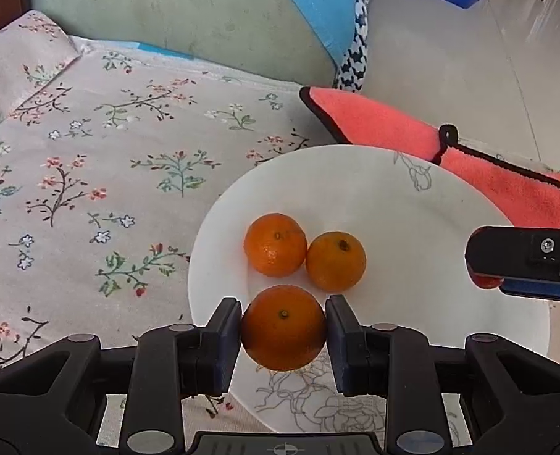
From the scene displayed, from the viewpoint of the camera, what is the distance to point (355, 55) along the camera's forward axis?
0.48 metres

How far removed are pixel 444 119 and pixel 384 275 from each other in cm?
81.7

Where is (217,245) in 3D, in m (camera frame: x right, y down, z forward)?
(-0.033, 0.010, 0.245)

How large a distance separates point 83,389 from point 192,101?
0.30 meters

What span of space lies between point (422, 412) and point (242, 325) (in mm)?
82

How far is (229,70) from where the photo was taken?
0.38 m

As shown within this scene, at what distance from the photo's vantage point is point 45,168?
27.7 centimetres

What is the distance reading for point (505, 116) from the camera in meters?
1.03

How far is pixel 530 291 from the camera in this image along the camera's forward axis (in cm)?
14.4

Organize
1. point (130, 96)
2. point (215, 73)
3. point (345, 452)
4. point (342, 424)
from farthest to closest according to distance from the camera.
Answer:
point (215, 73)
point (130, 96)
point (342, 424)
point (345, 452)

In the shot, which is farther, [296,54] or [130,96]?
[296,54]

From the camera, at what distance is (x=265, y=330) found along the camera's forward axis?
0.14m

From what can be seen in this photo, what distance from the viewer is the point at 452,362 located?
95 millimetres

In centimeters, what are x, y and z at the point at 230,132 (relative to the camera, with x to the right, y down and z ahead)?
(-3.6, -7.0, 33.4)

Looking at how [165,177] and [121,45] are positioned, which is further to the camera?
[121,45]

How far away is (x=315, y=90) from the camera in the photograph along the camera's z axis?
0.33m

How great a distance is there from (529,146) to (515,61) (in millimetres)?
485

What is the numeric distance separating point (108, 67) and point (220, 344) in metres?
0.32

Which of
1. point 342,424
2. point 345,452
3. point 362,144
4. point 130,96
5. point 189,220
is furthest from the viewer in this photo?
point 130,96

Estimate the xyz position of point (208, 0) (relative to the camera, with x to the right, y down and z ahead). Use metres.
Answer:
(-0.062, -0.191, 0.354)

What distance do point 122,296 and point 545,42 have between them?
5.945 ft

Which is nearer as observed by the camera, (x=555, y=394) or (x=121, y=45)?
(x=555, y=394)

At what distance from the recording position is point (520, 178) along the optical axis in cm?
28.7
